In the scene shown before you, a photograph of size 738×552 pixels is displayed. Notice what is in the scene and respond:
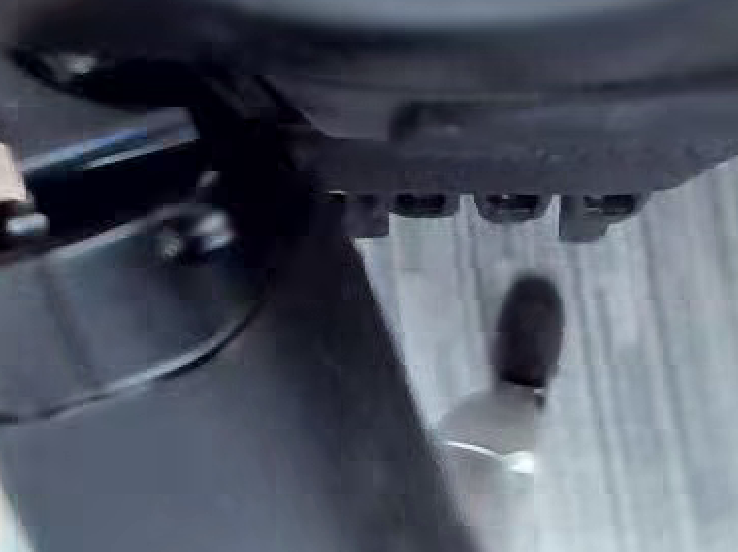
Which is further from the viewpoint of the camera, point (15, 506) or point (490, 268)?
point (490, 268)

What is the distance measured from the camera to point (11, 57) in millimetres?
59

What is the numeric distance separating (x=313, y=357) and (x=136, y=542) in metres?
0.023

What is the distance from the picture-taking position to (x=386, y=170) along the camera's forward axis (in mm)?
78

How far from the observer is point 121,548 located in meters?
0.055

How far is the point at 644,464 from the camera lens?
607 mm

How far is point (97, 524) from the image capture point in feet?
0.181

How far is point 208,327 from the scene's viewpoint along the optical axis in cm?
5.5

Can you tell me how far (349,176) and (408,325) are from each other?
60.5cm

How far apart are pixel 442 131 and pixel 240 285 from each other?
0.026m

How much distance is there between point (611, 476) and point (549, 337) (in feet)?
0.532

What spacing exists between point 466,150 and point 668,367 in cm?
63.9

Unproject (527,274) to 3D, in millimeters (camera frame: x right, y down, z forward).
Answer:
(176, 0, 662)

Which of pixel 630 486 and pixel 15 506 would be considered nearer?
pixel 15 506

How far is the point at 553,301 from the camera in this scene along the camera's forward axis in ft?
2.132

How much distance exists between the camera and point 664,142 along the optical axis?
0.208 feet

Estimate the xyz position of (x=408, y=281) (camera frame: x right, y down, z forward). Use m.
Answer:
(0.046, 0.007, 0.687)

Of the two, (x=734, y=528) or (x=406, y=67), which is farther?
(x=734, y=528)

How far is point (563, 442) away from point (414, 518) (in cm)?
61.5

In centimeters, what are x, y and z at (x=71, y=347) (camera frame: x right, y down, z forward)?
(-2.5, 0.6, 5.3)

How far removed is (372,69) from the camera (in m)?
0.053
